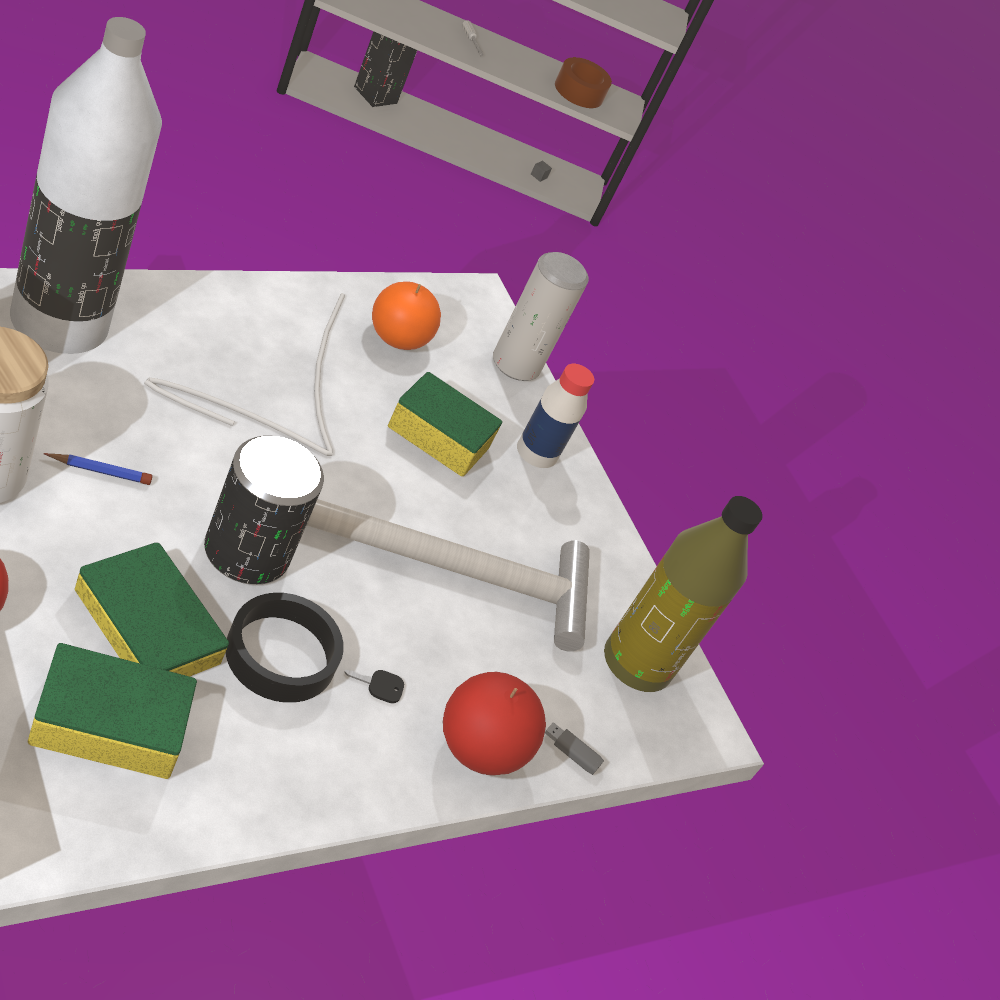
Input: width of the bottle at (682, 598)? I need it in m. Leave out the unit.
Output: 0.07
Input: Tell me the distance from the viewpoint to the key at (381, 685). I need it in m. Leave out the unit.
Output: 1.29
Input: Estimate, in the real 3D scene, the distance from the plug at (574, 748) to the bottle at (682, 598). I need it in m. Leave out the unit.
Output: 0.15
